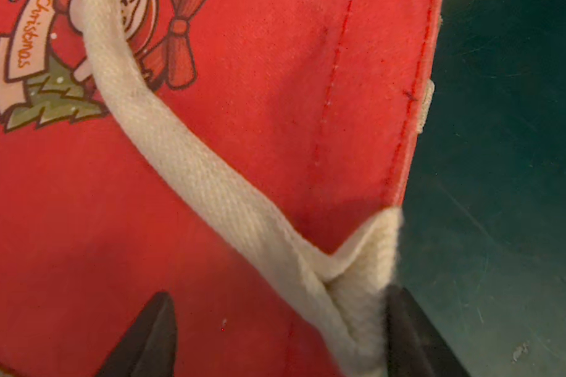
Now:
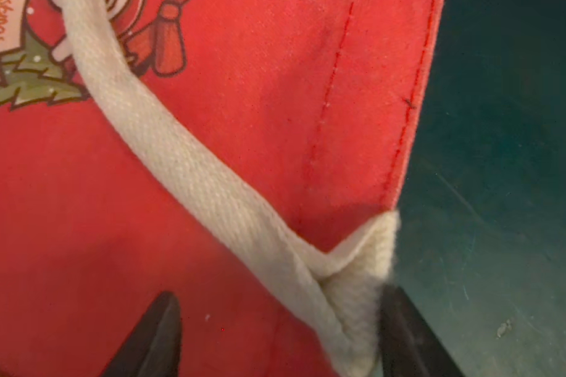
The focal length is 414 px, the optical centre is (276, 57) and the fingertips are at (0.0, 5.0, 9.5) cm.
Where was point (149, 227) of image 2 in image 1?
[165, 235]
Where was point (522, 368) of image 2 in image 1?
out of view
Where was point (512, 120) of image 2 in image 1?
[523, 140]
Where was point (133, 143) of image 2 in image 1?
[148, 154]
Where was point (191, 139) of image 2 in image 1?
[202, 147]
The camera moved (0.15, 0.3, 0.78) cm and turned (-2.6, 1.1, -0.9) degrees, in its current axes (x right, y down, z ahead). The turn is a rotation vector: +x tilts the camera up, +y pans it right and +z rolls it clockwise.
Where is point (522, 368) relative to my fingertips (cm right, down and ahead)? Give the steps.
Same point in image 1: out of view, so can't triangulate
Depth ≈ 23.7 cm
Right of the camera ≈ 14.1 cm
Down from the camera ≈ 16.6 cm
From the fingertips = (right, down, depth) - fingertips = (14.1, 16.6, 23.7) - (0.0, 5.0, 9.5) = (14.1, 11.6, 14.2) cm
Is that point where the fingertips would close? no
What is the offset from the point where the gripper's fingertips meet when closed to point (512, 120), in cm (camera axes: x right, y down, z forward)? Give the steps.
Same point in image 1: (523, 140)
Lens distortion: small
Without the rotation = (523, 140) rotated by (2.6, -1.1, 0.9) degrees = (509, 124)
Shift in y = 124 - 120 = 4 px, too small to triangulate
Depth ≈ 28.5 cm
Right of the camera ≈ 16.2 cm
Down from the camera ≈ 4.0 cm
From the fingertips = (right, down, depth) - fingertips = (16.2, 4.0, 28.5) - (0.0, 5.0, 9.5) = (16.2, -1.0, 19.0) cm
Is that point where the fingertips would close? no
